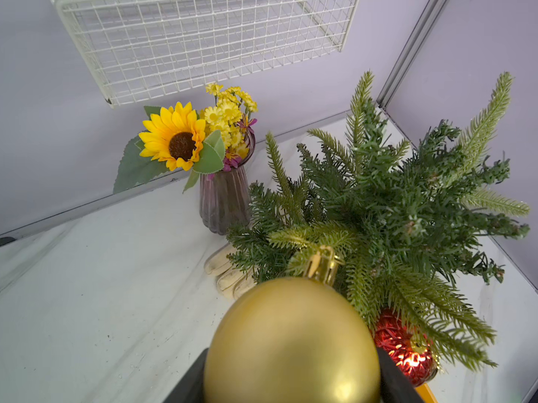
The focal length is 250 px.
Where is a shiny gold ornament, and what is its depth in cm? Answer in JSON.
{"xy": [292, 374], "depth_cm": 6.3}
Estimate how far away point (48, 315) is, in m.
0.40
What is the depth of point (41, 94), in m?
0.33
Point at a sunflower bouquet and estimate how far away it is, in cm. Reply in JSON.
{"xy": [205, 141], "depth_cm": 28.2}
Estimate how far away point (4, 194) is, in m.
0.40
